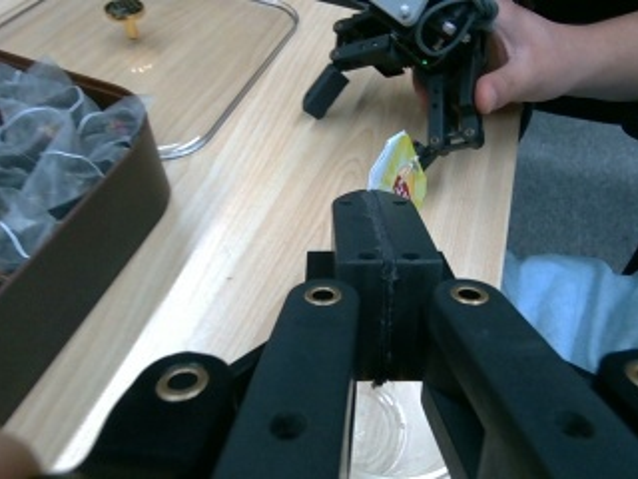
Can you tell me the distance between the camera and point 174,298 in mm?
254

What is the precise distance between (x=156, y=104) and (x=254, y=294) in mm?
193

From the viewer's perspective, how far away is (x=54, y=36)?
1.313ft

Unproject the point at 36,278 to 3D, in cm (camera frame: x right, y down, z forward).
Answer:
(-12.8, 1.8, 20.0)

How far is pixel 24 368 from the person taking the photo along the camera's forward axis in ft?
0.69

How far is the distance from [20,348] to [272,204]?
16.0 centimetres

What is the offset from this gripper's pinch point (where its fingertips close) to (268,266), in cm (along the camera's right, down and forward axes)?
(-4.7, 1.0, 15.7)

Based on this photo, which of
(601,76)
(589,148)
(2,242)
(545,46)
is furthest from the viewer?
(589,148)

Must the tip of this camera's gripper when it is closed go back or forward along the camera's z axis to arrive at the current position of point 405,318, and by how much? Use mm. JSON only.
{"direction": "back", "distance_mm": 23}

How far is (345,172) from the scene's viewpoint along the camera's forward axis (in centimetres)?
32.0

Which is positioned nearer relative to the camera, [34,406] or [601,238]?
[34,406]

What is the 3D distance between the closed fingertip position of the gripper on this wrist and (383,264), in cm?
2.5

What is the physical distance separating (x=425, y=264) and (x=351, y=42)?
0.924 ft

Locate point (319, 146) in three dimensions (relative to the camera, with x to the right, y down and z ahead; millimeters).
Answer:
(1, -72, 334)

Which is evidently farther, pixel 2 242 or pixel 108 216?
pixel 108 216

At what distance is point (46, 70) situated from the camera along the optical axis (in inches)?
9.93

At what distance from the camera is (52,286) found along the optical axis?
0.694 ft

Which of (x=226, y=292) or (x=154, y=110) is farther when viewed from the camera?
(x=154, y=110)

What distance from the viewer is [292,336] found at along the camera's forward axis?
0.224 ft

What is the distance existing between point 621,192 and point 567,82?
115.5 cm

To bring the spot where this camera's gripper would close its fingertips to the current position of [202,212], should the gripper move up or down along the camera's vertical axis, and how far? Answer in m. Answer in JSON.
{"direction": "up", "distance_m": 0.024}

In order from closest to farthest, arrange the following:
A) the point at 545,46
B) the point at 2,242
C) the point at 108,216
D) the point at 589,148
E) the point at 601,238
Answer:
1. the point at 2,242
2. the point at 108,216
3. the point at 545,46
4. the point at 601,238
5. the point at 589,148

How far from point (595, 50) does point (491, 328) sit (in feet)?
1.06

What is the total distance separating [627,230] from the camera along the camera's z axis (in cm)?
113.5

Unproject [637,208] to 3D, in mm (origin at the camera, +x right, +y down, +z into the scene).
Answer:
(905, -88, 1182)

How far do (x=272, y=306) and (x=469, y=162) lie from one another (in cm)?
19.3

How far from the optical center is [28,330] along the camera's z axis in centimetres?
20.5
